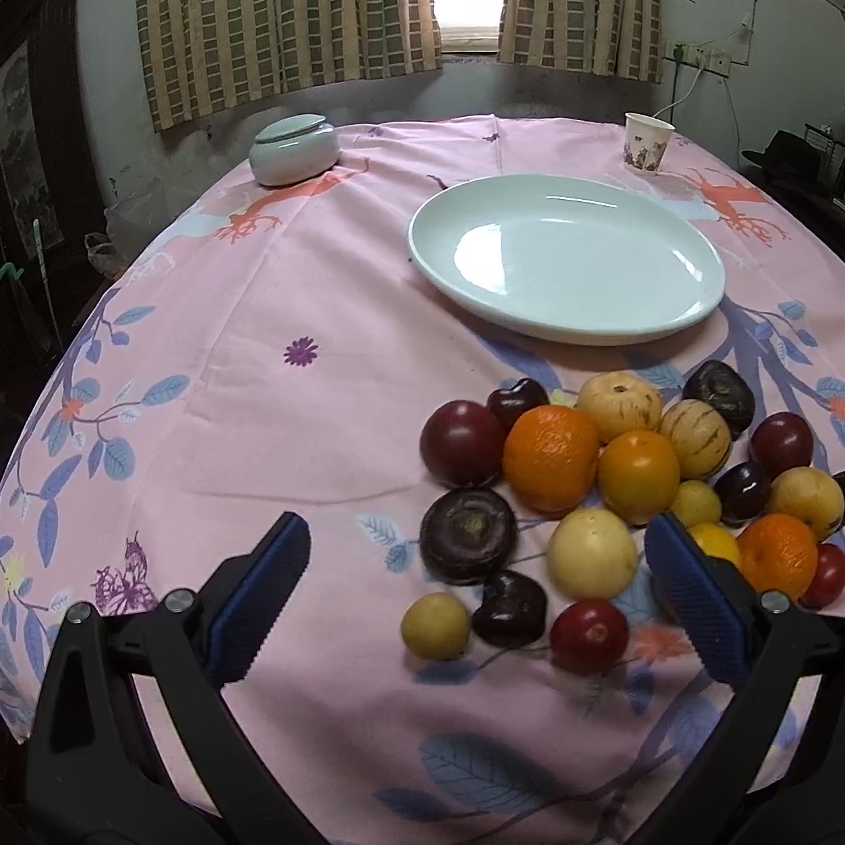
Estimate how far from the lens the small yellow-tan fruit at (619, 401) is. 19.2 cm.
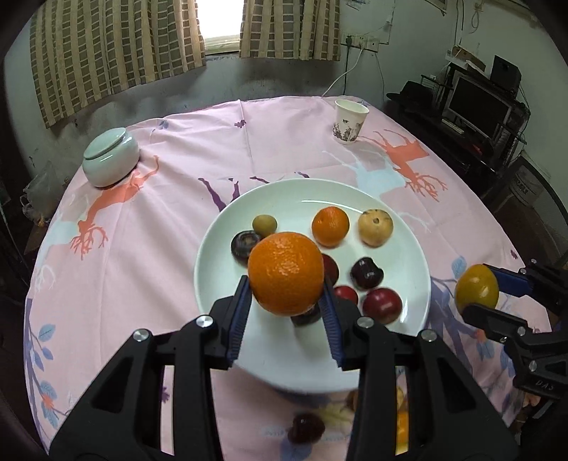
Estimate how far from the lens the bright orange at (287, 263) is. 10.2 cm.
